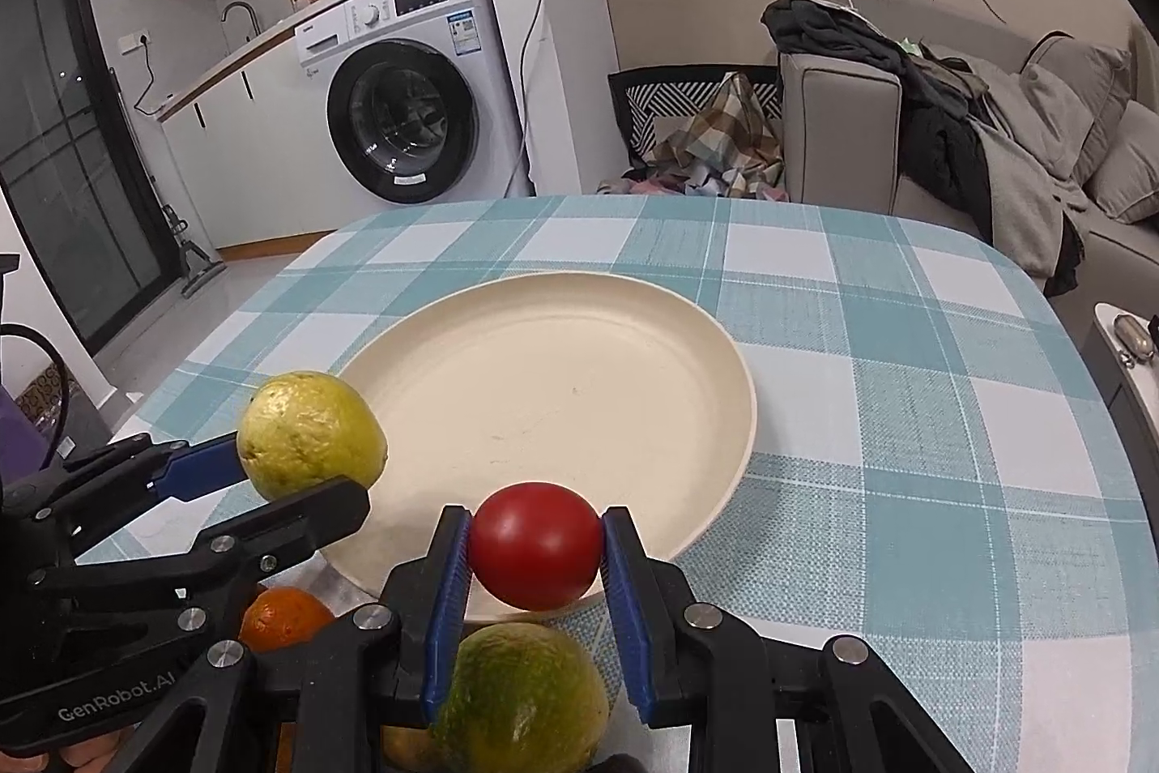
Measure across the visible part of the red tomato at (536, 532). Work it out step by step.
Actual span ≈ 3.1 cm
Edges: (536, 482), (536, 612)
Span in pixels = 612 − 482 = 130 px
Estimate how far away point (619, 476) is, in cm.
19.3
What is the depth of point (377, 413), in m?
0.246
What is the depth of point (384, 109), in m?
1.231
